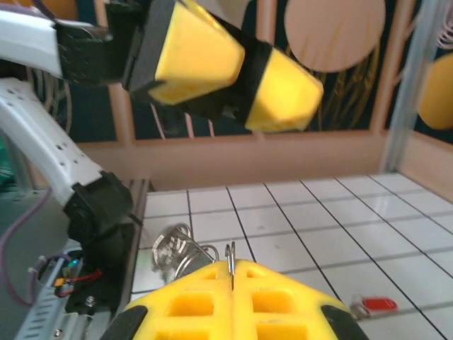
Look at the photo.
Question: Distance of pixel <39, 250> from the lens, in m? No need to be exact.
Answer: Approximately 0.50 meters.

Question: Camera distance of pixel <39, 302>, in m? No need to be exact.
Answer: Approximately 0.40 meters.

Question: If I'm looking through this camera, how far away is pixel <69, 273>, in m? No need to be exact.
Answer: Approximately 0.43 meters.

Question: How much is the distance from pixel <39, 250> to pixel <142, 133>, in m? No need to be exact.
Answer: Approximately 0.34 meters.

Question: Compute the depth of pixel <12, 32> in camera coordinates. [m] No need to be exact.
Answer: Approximately 0.30 meters.

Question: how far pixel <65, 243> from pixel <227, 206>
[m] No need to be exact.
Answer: Approximately 0.33 meters.

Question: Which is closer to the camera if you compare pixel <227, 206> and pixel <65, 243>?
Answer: Pixel <65, 243>.

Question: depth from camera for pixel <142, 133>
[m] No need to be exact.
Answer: Approximately 0.70 meters.

